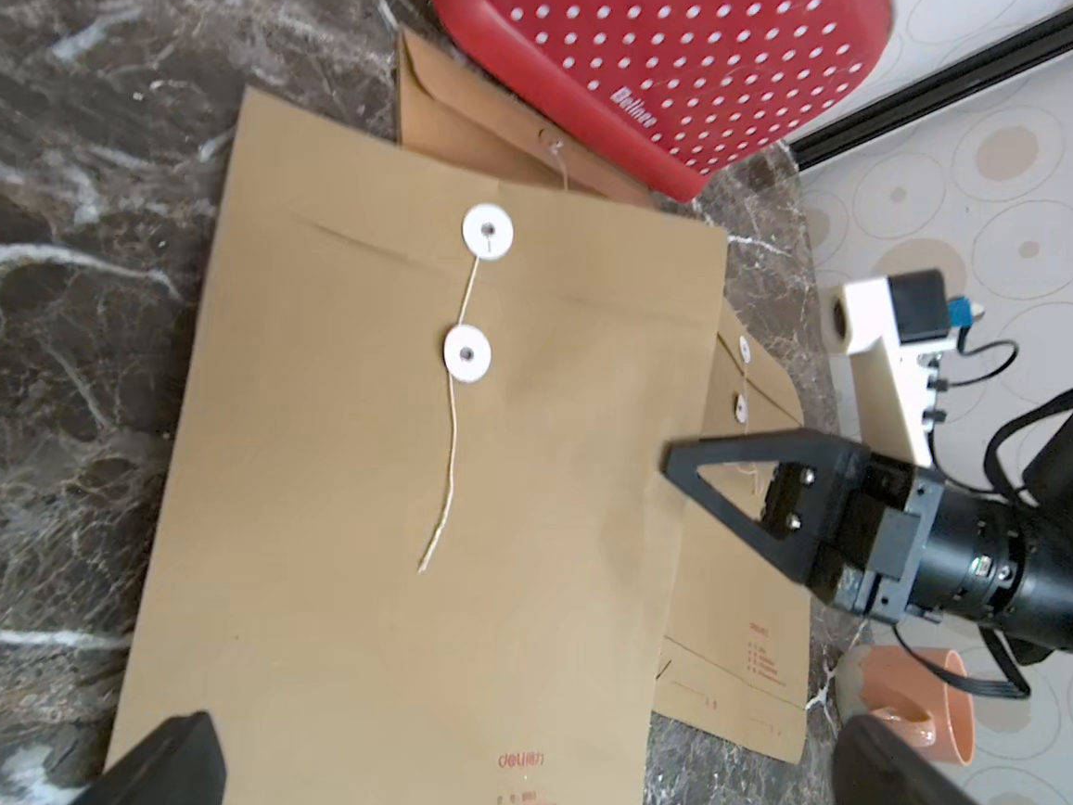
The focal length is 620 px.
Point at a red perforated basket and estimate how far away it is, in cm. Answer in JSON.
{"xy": [678, 8], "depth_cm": 34.4}
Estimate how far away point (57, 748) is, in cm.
18.8
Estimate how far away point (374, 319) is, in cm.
27.6
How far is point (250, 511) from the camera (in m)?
0.233
